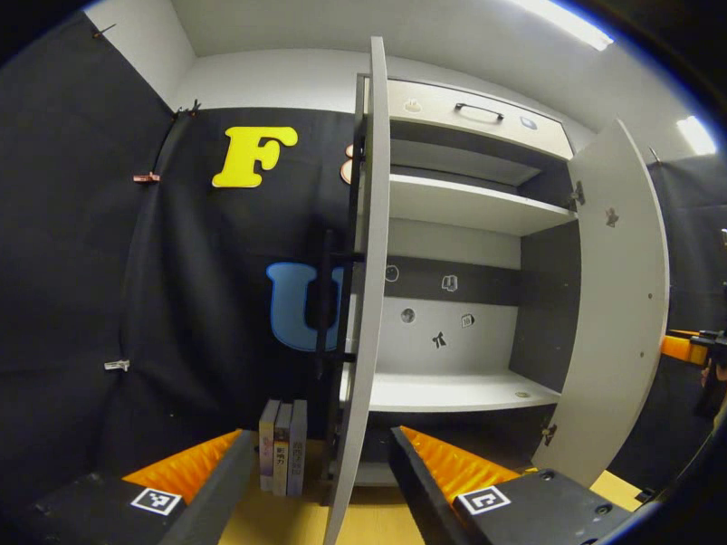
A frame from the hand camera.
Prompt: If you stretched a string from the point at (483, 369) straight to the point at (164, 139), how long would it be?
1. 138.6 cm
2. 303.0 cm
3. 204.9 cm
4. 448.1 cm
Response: 1

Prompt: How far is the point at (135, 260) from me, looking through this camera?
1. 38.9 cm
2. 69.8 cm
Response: 2

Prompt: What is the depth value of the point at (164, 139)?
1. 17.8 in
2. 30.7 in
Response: 2

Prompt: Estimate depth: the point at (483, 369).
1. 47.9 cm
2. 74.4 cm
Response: 2

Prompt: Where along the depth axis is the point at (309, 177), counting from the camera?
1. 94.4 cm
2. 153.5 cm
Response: 1

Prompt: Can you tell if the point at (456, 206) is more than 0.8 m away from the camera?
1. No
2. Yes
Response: 1

